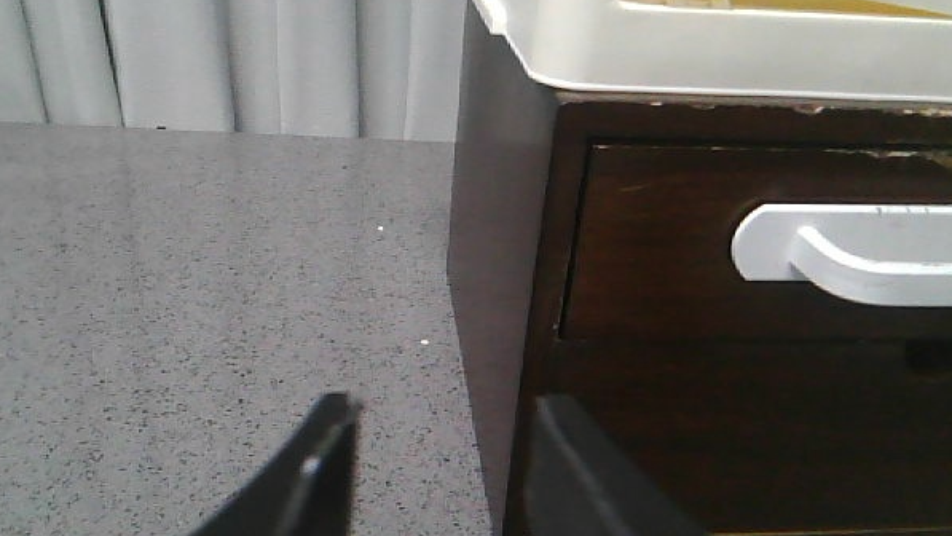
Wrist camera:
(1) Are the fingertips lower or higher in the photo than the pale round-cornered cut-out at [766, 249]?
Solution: Lower
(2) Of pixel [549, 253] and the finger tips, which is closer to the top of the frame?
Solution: Pixel [549, 253]
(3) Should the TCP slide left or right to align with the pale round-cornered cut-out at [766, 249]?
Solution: Right
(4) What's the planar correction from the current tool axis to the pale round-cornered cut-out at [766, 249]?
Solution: Right by 115 mm / down by 33 mm
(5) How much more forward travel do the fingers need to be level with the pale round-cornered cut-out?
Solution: 159 mm
